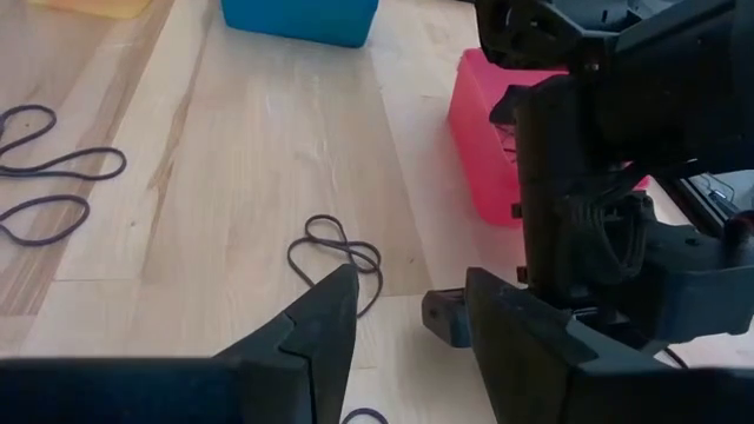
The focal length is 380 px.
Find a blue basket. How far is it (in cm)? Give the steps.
Position in the image: (323, 21)
Endpoints: (227, 24), (370, 24)
Size in pixels = 370 − 227 = 143 px
True size ≈ 16.6 cm
Depth = focal length × true size / size in pixels = 380 × 16.6 / 143 = 44.1 cm
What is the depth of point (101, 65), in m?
0.353
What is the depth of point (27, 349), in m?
0.196
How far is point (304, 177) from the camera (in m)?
0.316
